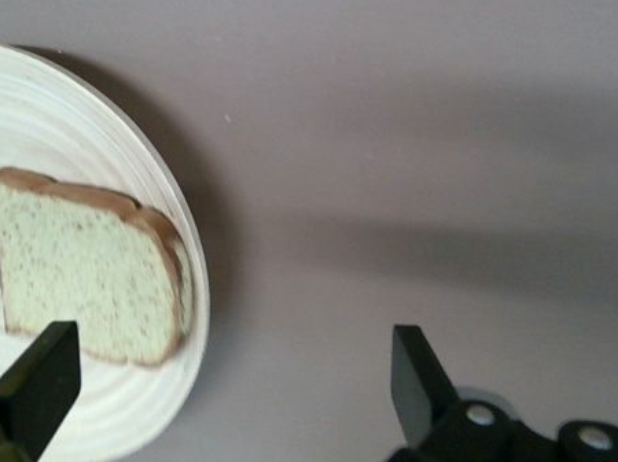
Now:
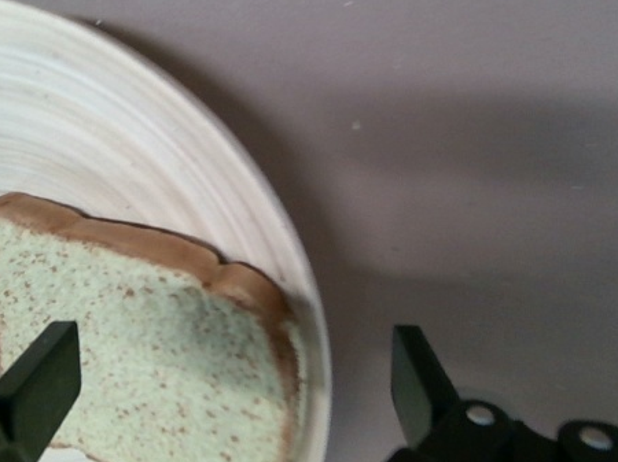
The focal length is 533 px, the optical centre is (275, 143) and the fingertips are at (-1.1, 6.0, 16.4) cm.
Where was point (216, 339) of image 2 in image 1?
[131, 253]
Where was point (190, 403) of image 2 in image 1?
[119, 297]
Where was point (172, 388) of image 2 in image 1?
[108, 288]
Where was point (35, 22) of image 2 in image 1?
[13, 58]
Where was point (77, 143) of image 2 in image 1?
[45, 132]
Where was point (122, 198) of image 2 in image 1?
[76, 168]
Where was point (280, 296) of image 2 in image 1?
[172, 227]
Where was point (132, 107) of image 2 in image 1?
[76, 110]
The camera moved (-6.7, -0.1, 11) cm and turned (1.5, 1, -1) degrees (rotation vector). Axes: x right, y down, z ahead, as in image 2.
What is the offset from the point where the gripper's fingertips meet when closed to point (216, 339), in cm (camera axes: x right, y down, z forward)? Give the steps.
In image 1: (131, 253)
Lens distortion: small
Without the rotation = (131, 253) rotated by (-1.5, -1, 1) degrees = (118, 266)
Shift in x = 118 - 216 = -98 px
Pixels from centre = 118 - 275 = -157 px
Depth = (focal length × move right - pixels from centre × move ahead) / shift = (533 × (-6.7) - (-157) × 11) / (-98) = (-3571.1 - (-1727)) / (-98) = -1844.1 / (-98) = 18.8 cm
Right of the camera = (x - centre x) × depth / focal length = (216 - 275) × 18.8 / 533 = -2.1 cm
Down from the camera = (y - centre y) × depth / focal length = (339 - 143) × 18.8 / 533 = 6.9 cm
Offset = (right, down, depth) - fingertips = (-2.1, 6.9, 18.8) - (-1.1, 6.0, 16.4) = (-1.0, 0.9, 2.4) cm
Is that point where the fingertips would close? no
